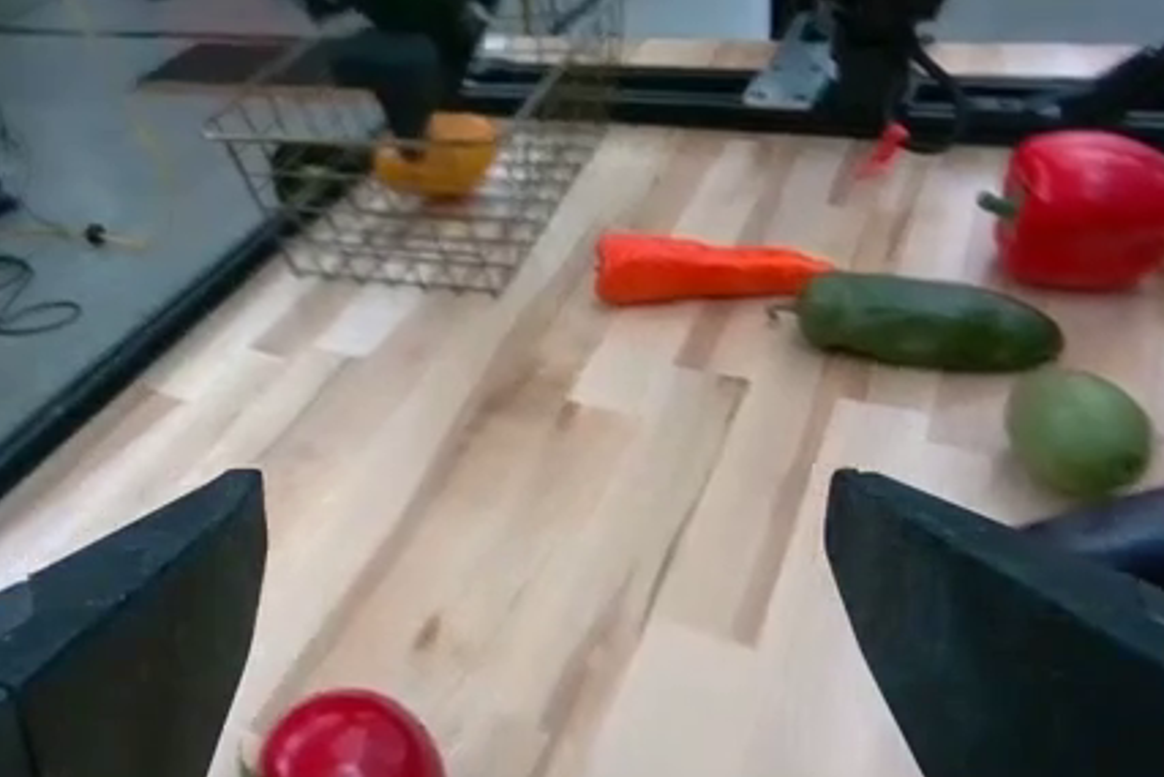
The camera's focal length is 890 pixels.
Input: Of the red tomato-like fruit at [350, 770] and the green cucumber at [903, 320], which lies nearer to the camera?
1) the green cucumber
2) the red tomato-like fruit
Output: 2)
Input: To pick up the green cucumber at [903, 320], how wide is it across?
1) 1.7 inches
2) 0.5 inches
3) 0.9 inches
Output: 1)
